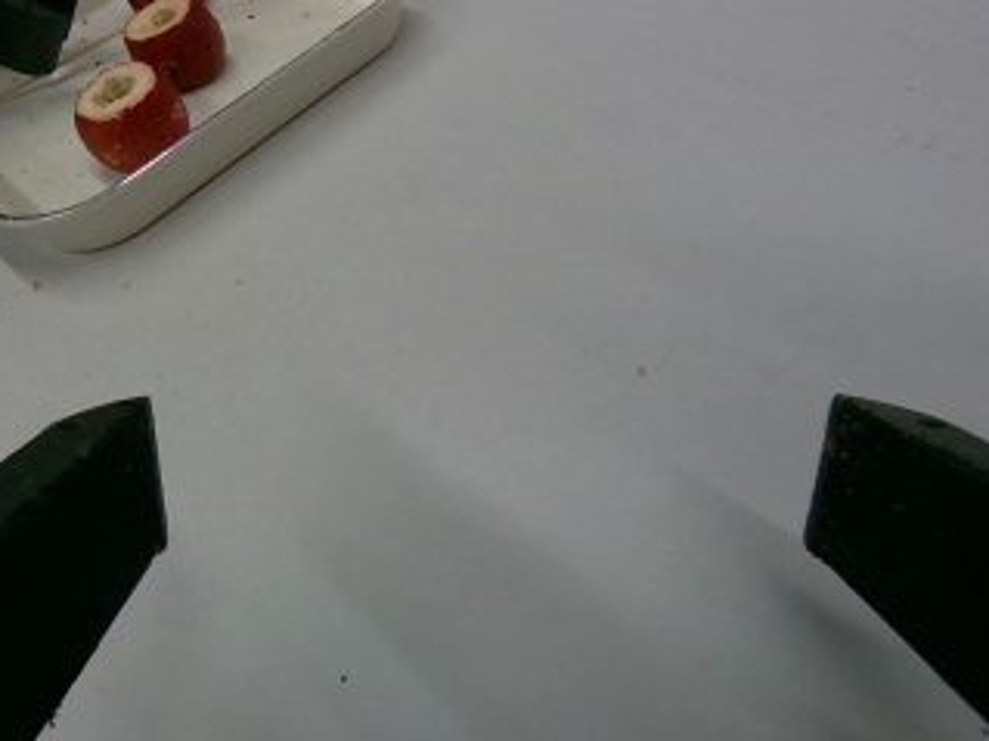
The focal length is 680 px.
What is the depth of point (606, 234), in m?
0.151
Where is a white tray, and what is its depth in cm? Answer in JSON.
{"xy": [7, 162], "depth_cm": 21.5}
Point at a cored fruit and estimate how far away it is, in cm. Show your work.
Location: (131, 116)
Endpoints: (84, 143), (169, 86)
Span in pixels = √((169 - 84)² + (143 - 86)²) = 102 px
Physical span ≈ 2.8 cm
Depth = focal length · physical span / span in pixels = 680 · 2.8 / 102 = 18.7 cm
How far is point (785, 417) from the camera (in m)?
0.119
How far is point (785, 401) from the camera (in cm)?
12.0
